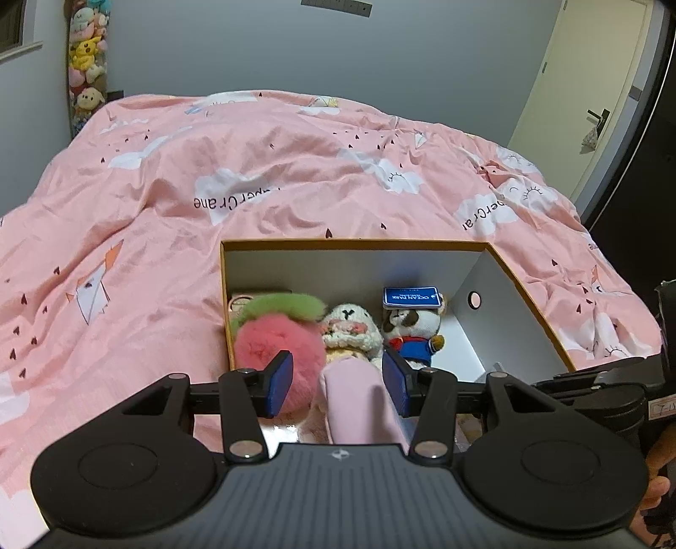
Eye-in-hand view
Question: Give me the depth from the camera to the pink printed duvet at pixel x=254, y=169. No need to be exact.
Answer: roughly 51 cm

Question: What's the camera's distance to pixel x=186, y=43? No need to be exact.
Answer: roughly 132 cm

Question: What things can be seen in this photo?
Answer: A black gripper with blue tips, an open box of plush toys, a pink printed duvet, a column of plush toys, a door and part of a person's hand.

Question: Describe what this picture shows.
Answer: A black gripper with blue-tipped fingers is held over an open box of soft toys that sits on a bed with pink printed bedding, in a room with grey walls.

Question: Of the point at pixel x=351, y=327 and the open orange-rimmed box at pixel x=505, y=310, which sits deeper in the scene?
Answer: the open orange-rimmed box

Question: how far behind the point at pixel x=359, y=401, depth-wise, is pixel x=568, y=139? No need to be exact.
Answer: roughly 146 cm

